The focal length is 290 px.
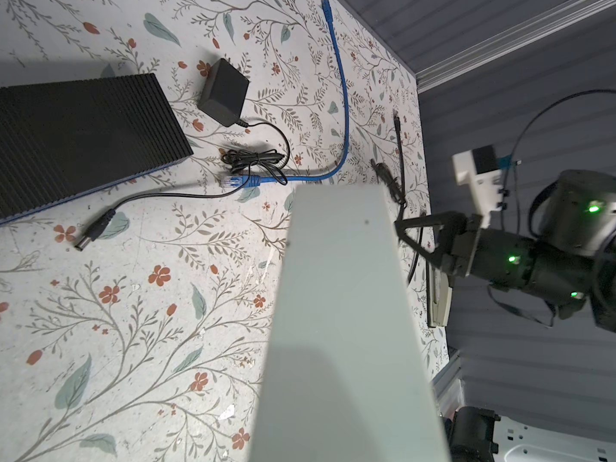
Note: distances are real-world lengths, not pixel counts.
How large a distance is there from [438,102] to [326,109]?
0.511 m

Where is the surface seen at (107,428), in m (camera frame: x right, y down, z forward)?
(-0.142, 0.132, 0.225)

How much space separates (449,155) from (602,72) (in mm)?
340

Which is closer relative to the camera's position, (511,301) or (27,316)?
(27,316)

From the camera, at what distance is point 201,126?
0.996ft

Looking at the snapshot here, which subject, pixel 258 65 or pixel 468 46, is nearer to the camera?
pixel 258 65

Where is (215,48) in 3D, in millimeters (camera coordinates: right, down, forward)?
(-99, -186, 325)

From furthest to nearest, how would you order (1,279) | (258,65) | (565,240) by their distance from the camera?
(258,65) → (565,240) → (1,279)

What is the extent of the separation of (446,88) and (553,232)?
26.29 inches

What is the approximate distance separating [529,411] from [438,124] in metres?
0.724

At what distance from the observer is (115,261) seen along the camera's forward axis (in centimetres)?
24.0

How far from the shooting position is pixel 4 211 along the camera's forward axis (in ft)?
0.599

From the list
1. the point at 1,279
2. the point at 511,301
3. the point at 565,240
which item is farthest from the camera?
the point at 511,301

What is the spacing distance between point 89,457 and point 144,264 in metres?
0.126

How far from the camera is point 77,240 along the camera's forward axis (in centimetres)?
22.6

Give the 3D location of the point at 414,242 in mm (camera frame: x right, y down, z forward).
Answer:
(135, 14, 352)

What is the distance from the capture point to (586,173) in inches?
9.97

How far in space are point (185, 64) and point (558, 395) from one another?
90.8 cm

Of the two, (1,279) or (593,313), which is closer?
(1,279)

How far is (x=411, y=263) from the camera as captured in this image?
0.606 meters

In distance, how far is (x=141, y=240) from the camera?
10.01 inches

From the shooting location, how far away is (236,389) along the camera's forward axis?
0.977ft

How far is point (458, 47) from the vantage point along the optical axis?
713mm
